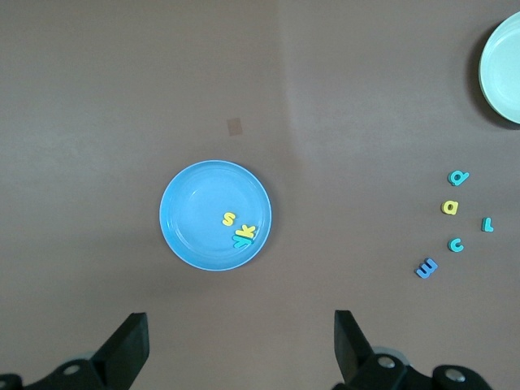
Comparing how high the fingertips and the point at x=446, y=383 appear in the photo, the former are higher.
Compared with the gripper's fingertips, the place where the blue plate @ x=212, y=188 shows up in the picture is higher.
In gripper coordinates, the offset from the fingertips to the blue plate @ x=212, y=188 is 8.1 cm to the left, 4.4 cm up and 41.1 cm forward.
